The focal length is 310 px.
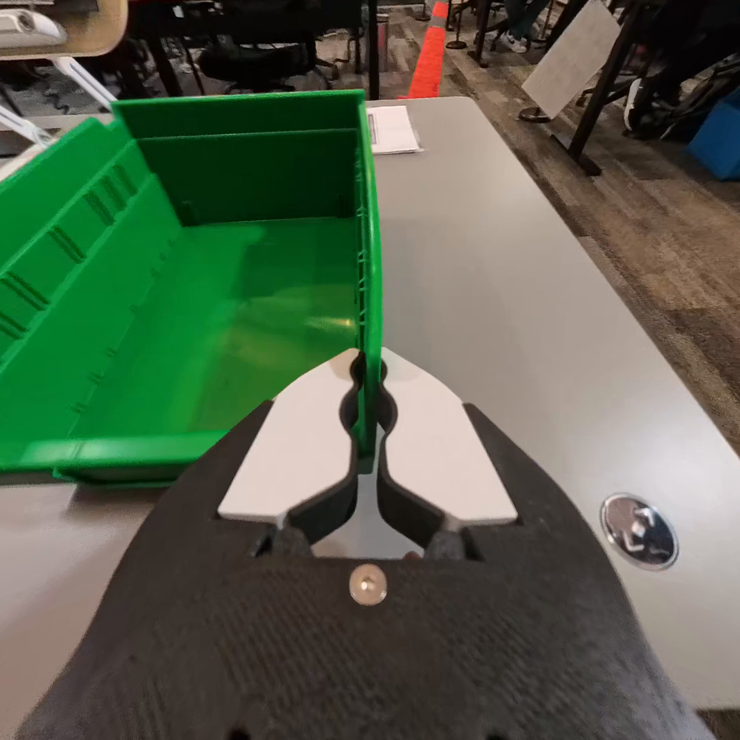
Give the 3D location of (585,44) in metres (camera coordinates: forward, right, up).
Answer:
(1.716, 1.192, 1.801)

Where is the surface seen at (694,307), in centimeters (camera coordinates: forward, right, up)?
(120.7, 126.2, 24.3)

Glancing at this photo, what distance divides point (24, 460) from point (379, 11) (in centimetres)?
715.0

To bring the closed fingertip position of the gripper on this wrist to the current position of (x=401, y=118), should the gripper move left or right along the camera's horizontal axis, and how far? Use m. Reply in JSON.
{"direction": "right", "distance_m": 0.050}

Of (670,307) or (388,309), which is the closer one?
(388,309)

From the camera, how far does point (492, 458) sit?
0.08m

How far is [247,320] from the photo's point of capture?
0.821ft

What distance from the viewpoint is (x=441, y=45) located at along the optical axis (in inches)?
87.49

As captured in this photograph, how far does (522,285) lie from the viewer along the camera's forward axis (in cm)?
26.7

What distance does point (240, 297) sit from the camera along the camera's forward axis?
0.870ft

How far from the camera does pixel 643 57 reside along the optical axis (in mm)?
1855

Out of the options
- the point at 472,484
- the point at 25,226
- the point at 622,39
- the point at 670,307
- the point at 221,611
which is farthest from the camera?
the point at 622,39

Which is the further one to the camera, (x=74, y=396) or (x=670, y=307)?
(x=670, y=307)

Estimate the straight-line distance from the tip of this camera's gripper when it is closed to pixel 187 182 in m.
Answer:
0.29

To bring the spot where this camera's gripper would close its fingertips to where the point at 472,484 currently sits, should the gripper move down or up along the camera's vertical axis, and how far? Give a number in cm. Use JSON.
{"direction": "down", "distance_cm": 3.4}

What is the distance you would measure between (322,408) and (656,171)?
2.71 meters

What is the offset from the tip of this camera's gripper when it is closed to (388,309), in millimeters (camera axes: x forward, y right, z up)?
(110, 15, 43)

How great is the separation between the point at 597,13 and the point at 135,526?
2.77 meters

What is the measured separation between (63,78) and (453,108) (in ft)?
15.77

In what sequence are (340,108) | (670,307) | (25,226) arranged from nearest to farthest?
(25,226) → (340,108) → (670,307)

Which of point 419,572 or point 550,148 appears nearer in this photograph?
point 419,572

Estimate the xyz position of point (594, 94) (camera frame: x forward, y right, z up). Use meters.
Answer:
(1.731, 1.252, 1.535)

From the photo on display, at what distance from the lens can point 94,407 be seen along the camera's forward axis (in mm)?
207

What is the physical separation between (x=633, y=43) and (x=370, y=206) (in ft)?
8.03

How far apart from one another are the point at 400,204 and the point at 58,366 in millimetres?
331

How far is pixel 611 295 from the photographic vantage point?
25.7 centimetres

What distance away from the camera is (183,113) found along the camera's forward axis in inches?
10.06
